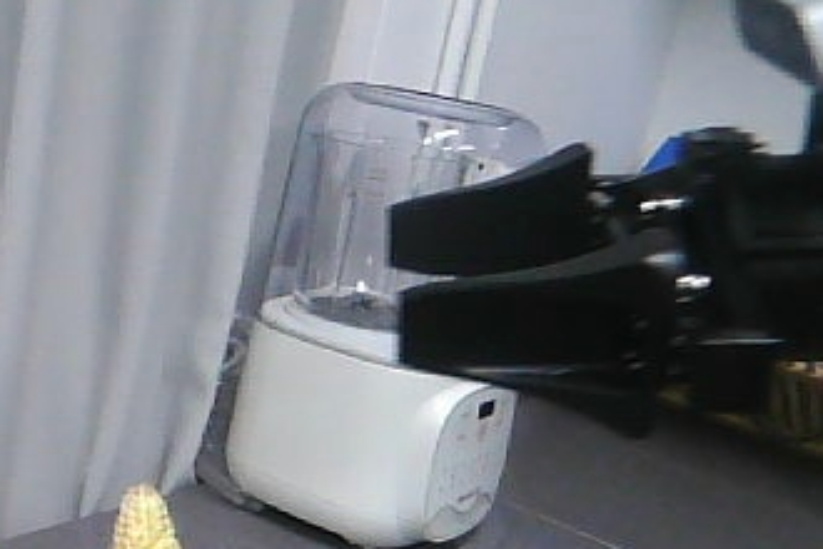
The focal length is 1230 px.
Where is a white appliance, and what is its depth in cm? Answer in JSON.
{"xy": [372, 450], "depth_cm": 97.0}
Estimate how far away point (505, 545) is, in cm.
108.5
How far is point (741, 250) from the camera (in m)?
0.351
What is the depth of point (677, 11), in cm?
156.7
